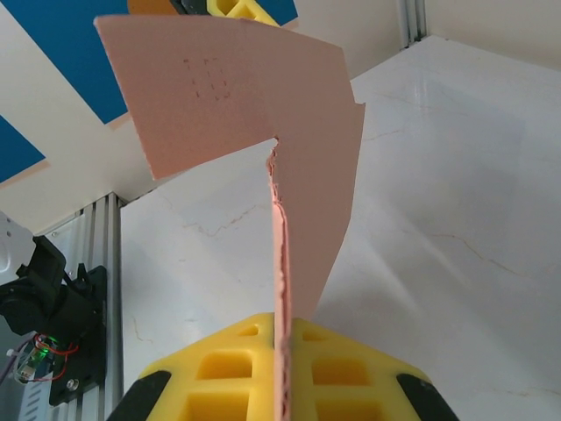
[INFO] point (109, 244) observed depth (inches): 23
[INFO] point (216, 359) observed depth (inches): 3
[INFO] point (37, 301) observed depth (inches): 15
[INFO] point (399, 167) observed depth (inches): 19
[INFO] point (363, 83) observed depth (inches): 26
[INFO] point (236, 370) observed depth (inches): 3
